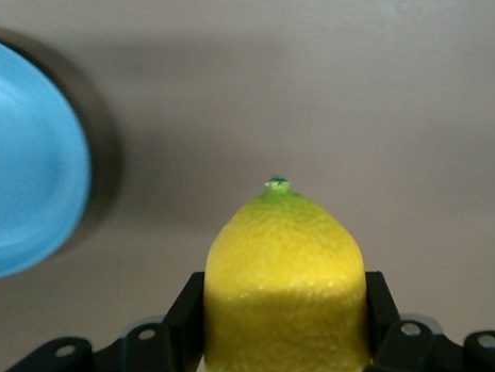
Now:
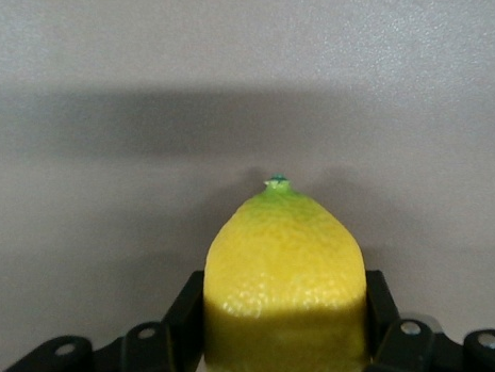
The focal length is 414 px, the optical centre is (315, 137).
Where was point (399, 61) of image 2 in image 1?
[460, 93]
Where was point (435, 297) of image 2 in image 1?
[469, 203]
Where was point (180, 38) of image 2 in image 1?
[360, 83]
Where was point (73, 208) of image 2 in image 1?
[302, 165]
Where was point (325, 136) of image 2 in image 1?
[424, 128]
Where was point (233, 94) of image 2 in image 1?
[383, 109]
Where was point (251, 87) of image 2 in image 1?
[392, 106]
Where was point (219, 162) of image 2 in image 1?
[374, 141]
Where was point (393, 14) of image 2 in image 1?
[459, 71]
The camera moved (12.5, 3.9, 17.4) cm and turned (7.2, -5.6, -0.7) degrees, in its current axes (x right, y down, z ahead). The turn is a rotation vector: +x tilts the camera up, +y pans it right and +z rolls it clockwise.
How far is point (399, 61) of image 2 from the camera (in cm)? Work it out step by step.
Same point in image 1: (460, 93)
Lens distortion: small
Without the rotation = (460, 93) rotated by (-7.2, 5.6, 0.7) degrees = (507, 147)
Shift in x = 507 - 399 = 108 px
Pixels from centre = 507 - 315 = 192 px
Depth = (focal length * move right - pixels from centre * move ahead) / shift = (414 * 12.5 - 192 * 17.4) / 108 = (5175 - 3340.8) / 108 = 1834.2 / 108 = 17.0 cm
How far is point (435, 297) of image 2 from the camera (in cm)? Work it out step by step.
Same point in image 1: (469, 203)
Lens distortion: small
Without the rotation = (469, 203) rotated by (-7.2, 5.6, 0.7) degrees = (521, 264)
Shift in x = 521 - 435 = 86 px
Pixels from centre = 521 - 315 = 206 px
Depth = (focal length * move right - pixels from centre * move ahead) / shift = (414 * 12.5 - 206 * 17.4) / 86 = (5175 - 3584.4) / 86 = 1590.6 / 86 = 18.5 cm
